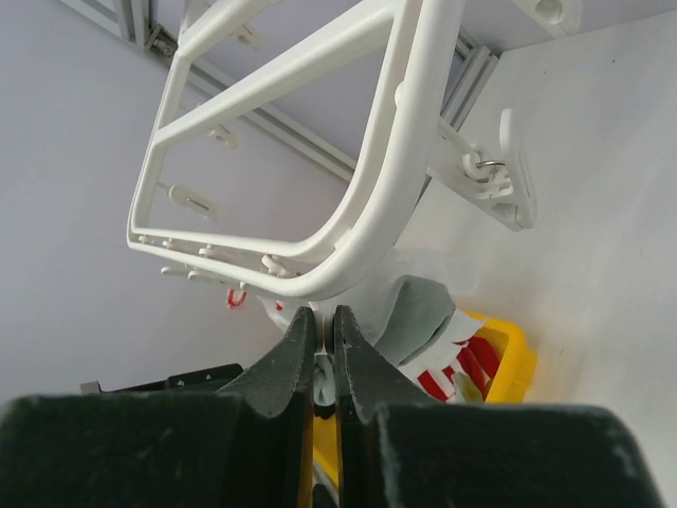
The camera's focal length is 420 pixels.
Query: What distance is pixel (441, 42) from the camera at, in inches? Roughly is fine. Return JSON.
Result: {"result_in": 4}
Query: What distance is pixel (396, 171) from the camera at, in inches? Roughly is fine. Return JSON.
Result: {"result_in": 4}
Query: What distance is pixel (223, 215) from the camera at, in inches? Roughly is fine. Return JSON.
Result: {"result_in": 26}
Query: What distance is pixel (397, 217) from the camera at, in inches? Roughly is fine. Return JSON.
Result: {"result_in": 4}
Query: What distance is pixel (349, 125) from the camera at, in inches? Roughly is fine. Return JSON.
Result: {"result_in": 28}
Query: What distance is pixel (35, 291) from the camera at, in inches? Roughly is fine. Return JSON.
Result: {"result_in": 22}
